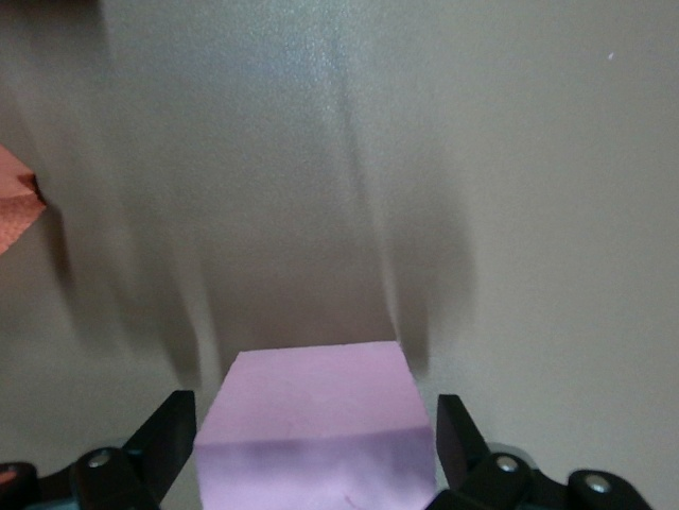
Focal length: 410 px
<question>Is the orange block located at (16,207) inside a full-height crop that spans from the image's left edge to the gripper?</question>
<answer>yes</answer>
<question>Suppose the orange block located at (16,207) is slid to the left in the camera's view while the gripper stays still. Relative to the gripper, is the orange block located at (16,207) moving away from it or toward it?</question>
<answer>away from it</answer>
